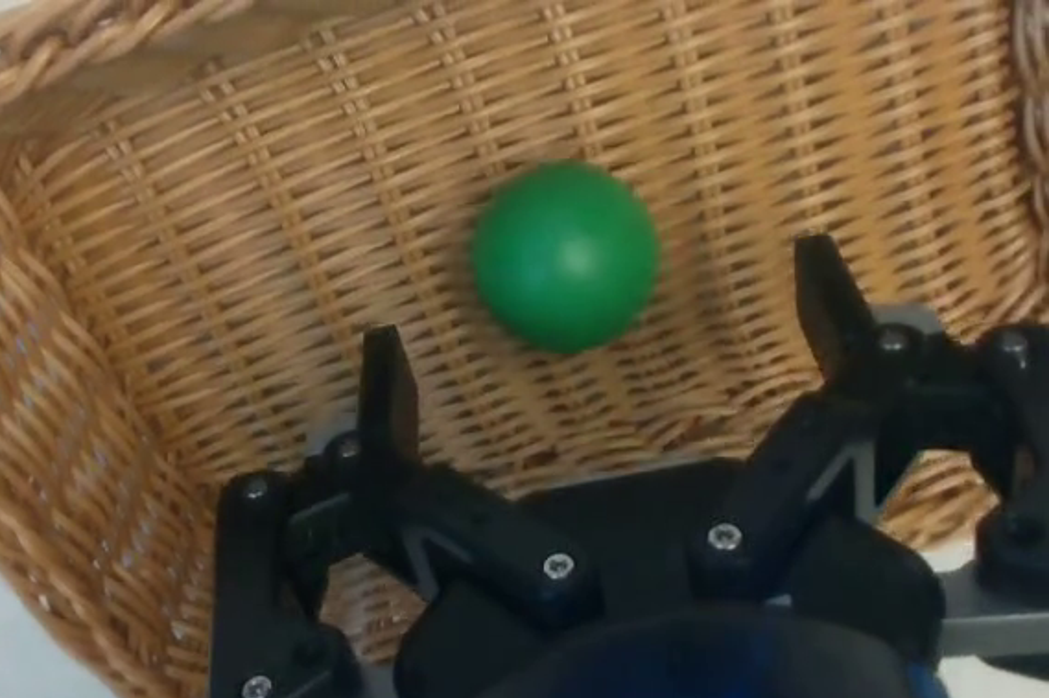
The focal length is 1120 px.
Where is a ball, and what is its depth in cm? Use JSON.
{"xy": [566, 244], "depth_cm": 25.1}
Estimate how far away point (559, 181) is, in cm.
25.5
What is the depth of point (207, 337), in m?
0.29
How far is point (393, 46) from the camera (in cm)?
25.7
